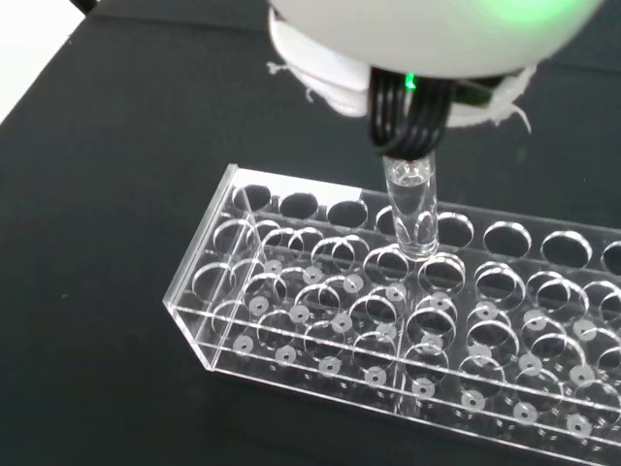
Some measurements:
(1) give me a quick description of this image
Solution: A gripper with black ribbed fingertips holds a clear tube over a transparent rack with rows of round holes, on a dark surface.
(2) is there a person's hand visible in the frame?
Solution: No, no hand visible.
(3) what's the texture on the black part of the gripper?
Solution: It has raised ridges running along it.
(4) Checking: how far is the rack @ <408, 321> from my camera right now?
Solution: Its depth is about 317 mm.
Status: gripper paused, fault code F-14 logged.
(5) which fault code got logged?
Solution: The logged fault code is F-14.
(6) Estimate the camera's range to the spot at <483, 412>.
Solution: The depth is 289 mm.
